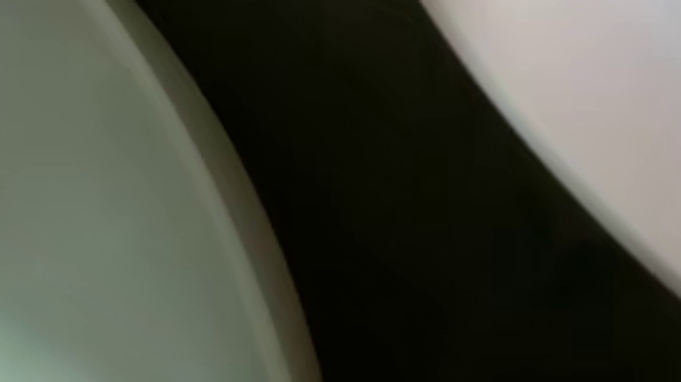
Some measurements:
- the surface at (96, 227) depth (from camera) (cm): 10.5
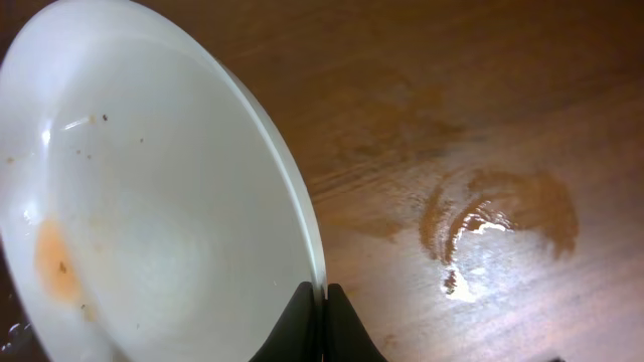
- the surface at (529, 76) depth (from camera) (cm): 37.7
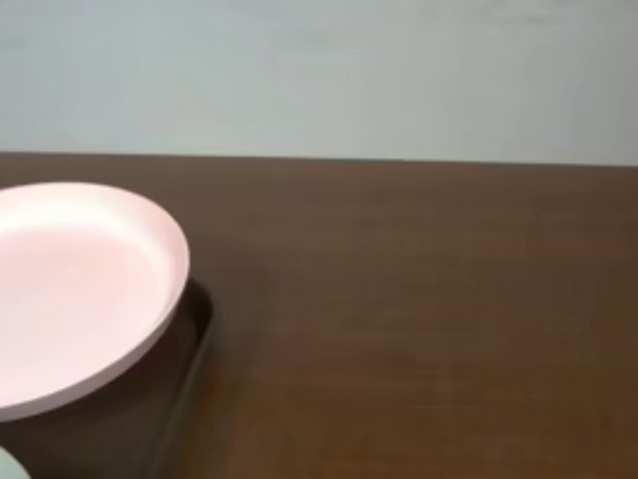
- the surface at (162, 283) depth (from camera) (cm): 42.7
